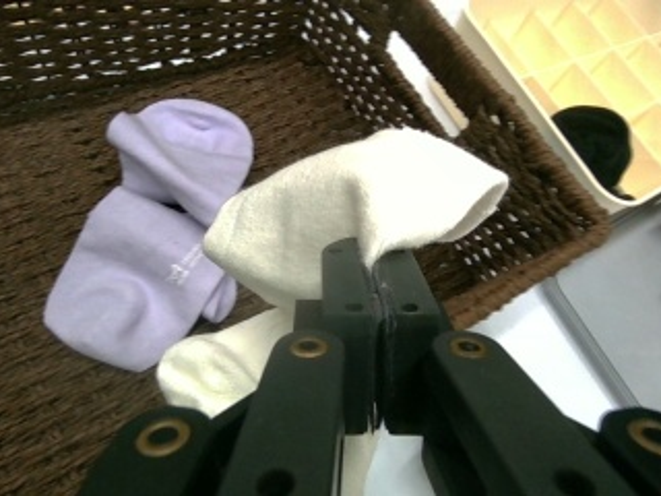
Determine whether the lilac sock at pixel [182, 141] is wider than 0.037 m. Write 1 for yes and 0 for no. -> 1
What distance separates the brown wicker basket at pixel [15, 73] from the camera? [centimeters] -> 27.6
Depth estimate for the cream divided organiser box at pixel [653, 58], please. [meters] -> 0.439
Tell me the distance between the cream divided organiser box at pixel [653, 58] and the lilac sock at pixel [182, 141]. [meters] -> 0.460
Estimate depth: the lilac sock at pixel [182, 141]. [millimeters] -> 303
